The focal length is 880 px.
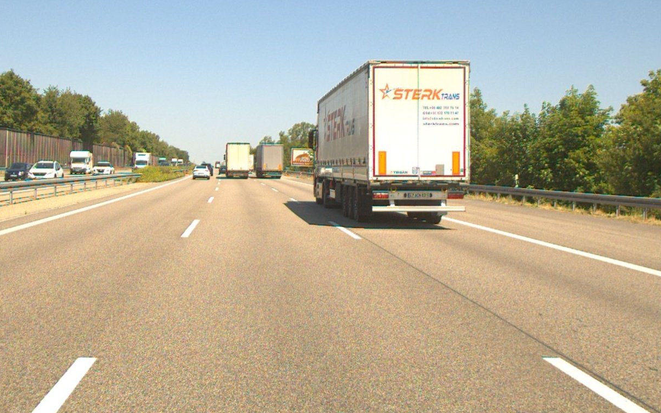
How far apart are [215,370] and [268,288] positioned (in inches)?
176

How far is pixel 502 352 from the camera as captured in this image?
296 inches

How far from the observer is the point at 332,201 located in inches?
1253

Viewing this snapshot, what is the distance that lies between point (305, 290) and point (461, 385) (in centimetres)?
471

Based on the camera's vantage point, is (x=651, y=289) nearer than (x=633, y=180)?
Yes

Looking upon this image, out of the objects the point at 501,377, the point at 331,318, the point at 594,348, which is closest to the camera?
the point at 501,377

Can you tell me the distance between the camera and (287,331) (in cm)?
817

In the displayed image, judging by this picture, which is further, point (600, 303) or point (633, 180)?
point (633, 180)

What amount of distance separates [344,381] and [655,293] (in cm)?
641

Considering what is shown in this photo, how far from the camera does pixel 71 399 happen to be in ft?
18.5

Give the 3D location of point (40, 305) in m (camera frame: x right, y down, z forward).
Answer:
(-3.17, 1.03, 9.50)

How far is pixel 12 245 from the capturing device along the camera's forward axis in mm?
15938

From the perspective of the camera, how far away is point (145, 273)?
12.2 metres

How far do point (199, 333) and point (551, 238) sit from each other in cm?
1364

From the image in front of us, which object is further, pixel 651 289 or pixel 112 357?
pixel 651 289

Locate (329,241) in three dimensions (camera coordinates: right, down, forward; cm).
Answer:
(-3, 67, 1809)

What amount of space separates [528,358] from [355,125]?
1797cm

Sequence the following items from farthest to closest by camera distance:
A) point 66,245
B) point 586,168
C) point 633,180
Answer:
point 586,168 → point 633,180 → point 66,245

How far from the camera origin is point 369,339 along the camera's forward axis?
7.97 m

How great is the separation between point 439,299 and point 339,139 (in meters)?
18.6

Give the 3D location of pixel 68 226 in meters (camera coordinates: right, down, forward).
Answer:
(-6.27, 0.47, 20.81)

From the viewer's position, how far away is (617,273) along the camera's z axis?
13.4m

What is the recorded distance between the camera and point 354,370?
6764 millimetres
